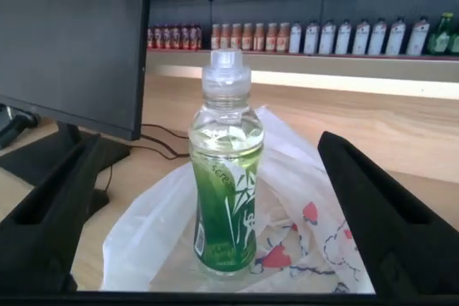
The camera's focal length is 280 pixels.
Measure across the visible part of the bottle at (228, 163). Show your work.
Real size ≈ 4.4 cm
Edge pixels: (192, 163), (257, 163)
Size in pixels = 257 - 192 = 65 px
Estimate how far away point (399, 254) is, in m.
0.074
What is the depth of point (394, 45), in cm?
158.5
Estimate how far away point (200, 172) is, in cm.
19.3
